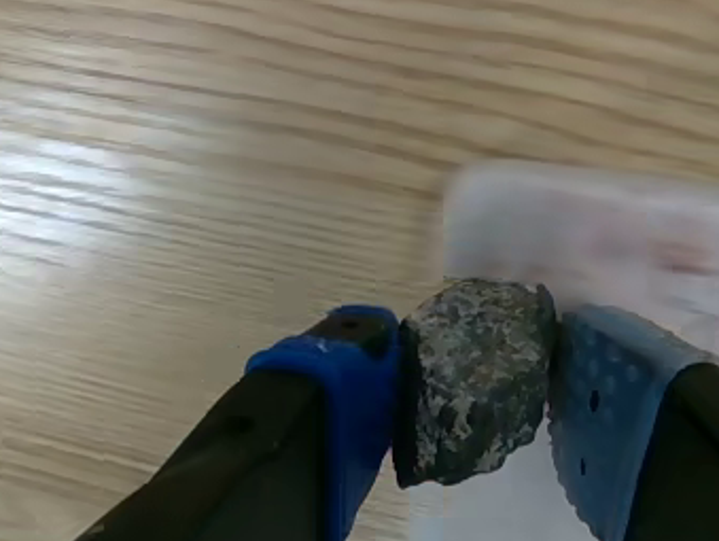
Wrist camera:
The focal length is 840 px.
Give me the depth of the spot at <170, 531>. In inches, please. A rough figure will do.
3 in
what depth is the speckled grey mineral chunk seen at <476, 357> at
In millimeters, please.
121 mm
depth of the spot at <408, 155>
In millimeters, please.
118 mm
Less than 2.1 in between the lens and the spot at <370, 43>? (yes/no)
No
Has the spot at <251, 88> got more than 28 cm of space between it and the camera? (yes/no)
No
